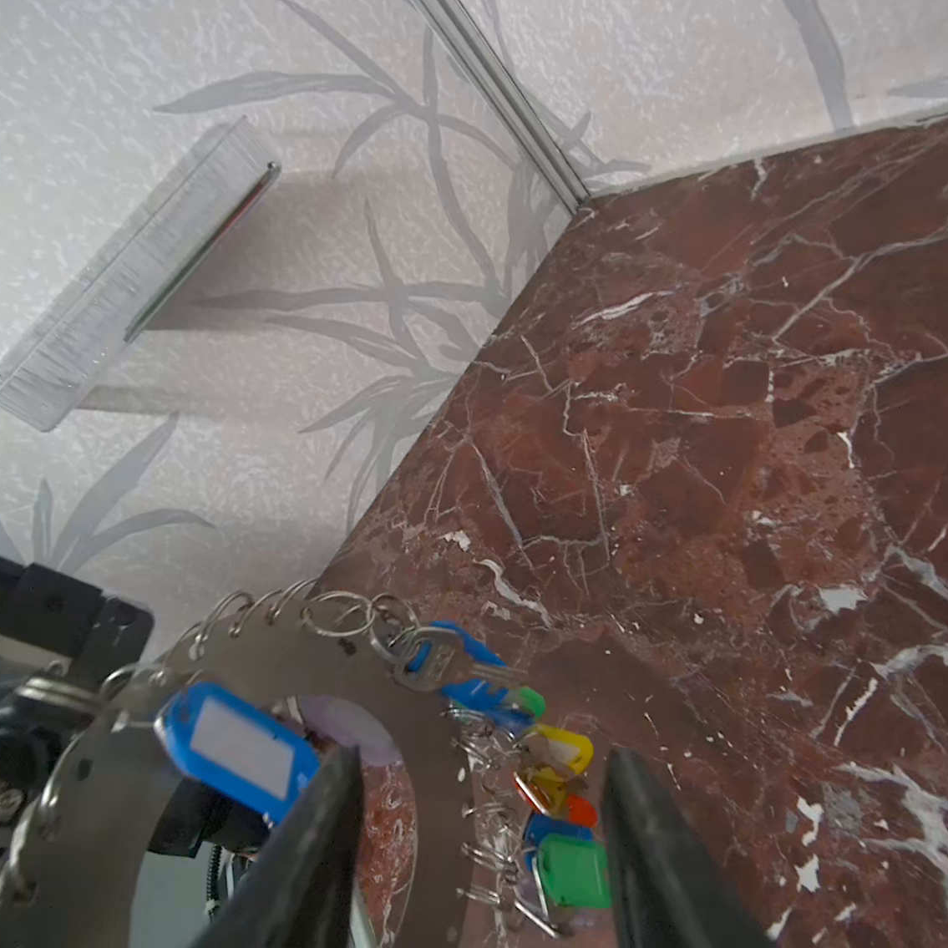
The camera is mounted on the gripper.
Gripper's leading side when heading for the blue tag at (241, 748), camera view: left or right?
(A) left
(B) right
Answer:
A
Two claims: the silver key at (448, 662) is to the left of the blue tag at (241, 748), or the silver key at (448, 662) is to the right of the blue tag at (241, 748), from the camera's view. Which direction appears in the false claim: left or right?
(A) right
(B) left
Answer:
B
